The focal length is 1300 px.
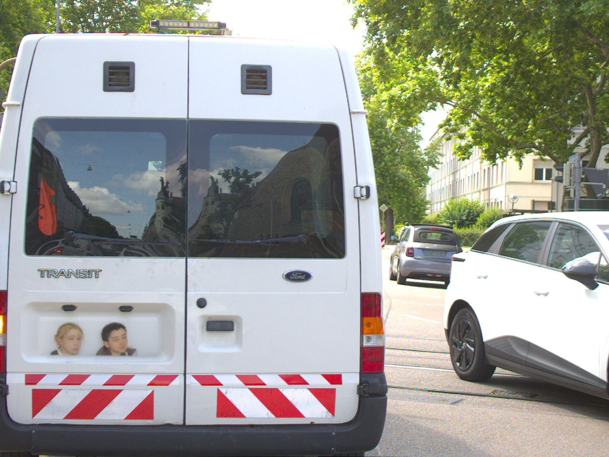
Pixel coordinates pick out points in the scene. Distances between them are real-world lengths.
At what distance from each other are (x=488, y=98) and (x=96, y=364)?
53437 mm

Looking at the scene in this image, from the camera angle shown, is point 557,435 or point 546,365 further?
point 546,365

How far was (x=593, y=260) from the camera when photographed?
9.63 metres

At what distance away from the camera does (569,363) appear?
384 inches

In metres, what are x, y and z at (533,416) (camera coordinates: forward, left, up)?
(9.72, -1.70, -1.39)

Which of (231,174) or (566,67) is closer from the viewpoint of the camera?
(231,174)

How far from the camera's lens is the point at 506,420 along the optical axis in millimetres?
9497

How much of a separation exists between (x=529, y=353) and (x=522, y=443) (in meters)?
1.93

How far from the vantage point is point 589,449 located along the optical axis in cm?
845

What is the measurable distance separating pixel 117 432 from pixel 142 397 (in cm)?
19

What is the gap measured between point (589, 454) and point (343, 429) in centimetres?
283

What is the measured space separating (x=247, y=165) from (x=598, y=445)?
115 inches

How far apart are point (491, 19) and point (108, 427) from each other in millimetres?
30989

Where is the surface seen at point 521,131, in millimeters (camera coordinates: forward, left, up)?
(56994, -9472, 4222)

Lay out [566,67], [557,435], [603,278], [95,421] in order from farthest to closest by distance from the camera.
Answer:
[566,67]
[603,278]
[557,435]
[95,421]

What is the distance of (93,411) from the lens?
19.2ft

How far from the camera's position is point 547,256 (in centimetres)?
1053

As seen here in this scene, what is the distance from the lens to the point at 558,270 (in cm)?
1064

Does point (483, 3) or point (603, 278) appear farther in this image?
point (483, 3)

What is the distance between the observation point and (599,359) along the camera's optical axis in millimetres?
9370

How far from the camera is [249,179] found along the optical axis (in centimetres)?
844

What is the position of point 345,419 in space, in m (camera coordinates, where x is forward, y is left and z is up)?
(5.99, -0.19, -0.87)

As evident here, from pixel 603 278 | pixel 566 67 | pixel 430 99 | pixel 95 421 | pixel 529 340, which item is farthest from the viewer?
pixel 430 99
